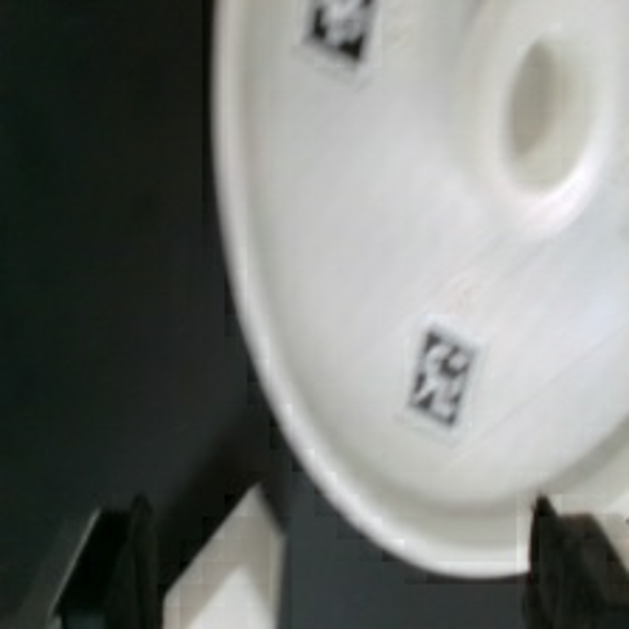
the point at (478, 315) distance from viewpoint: 0.174 meters
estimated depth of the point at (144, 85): 0.163 meters
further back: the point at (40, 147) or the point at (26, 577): The point at (26, 577)
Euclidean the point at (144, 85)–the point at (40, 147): 0.043 meters
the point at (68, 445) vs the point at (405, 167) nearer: The point at (405, 167)
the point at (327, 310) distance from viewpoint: 0.173 meters
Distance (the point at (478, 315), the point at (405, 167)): 0.044 meters
